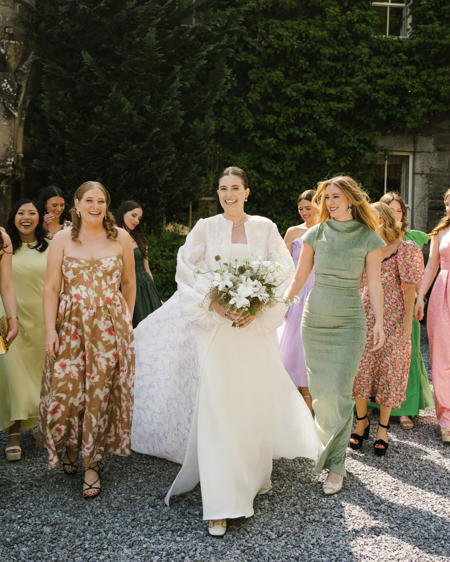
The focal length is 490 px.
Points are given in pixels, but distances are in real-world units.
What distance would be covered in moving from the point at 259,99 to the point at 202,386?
7.92 m

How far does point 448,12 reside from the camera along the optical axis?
10.2 m

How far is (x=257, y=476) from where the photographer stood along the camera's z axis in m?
3.29

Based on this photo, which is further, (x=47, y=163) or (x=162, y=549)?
(x=47, y=163)

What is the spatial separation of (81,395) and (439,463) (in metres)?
2.89

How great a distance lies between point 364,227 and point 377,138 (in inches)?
294

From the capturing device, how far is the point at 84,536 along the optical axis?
2914mm

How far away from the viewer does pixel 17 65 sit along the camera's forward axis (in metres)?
7.68

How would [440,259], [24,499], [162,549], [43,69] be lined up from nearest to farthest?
[162,549]
[24,499]
[440,259]
[43,69]

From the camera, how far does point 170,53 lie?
827cm

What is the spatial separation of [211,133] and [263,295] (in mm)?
5823

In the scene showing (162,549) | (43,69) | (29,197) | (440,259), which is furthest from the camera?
(29,197)

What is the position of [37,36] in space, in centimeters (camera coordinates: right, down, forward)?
(-292, -381, 770)

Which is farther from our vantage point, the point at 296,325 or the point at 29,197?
the point at 29,197

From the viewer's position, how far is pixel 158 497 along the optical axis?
3.39 metres

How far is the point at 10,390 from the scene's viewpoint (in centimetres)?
420

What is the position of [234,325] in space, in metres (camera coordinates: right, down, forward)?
(0.06, 0.29, 3.21)

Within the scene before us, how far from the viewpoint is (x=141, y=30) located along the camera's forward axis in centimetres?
768

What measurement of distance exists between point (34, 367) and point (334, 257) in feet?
9.10

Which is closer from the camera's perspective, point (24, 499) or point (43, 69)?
point (24, 499)

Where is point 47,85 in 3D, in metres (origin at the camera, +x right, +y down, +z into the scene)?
(-2.71, -2.98, 7.53)

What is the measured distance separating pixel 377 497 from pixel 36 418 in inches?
114

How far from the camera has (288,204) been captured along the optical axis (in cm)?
1022
